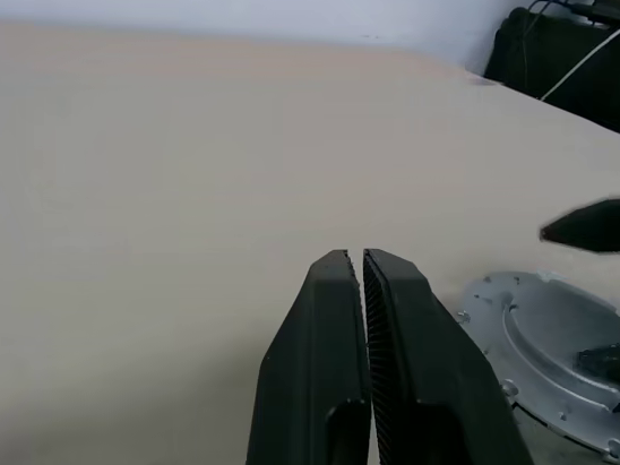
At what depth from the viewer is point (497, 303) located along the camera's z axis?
0.582 feet

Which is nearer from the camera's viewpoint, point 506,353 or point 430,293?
point 430,293

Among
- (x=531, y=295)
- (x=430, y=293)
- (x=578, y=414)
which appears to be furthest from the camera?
(x=531, y=295)

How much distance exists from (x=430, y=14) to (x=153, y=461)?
0.857 metres

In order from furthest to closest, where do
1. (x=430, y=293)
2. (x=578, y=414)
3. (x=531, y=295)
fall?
(x=531, y=295)
(x=578, y=414)
(x=430, y=293)

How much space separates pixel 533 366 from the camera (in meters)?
0.150

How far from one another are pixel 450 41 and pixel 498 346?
0.825 meters

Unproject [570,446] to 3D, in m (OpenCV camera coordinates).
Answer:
(0.078, 0.064, 0.131)

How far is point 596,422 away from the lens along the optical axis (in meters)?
0.133

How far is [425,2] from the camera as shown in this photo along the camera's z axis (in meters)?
0.785

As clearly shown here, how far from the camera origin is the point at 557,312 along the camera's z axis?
0.170 m

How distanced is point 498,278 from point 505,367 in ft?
0.160

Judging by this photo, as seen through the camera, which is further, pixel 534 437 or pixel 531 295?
pixel 531 295

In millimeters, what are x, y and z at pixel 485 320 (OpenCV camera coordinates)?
(66, 33, 167)

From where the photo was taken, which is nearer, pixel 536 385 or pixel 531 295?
pixel 536 385

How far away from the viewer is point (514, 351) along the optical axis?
15.5 cm

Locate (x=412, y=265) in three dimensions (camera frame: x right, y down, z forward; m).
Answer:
(0.019, 0.006, 0.084)

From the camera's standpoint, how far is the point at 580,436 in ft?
0.424

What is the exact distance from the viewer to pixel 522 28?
872 mm

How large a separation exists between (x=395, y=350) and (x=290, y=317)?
17mm

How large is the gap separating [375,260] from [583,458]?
0.102 meters

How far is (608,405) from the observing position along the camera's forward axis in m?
0.137
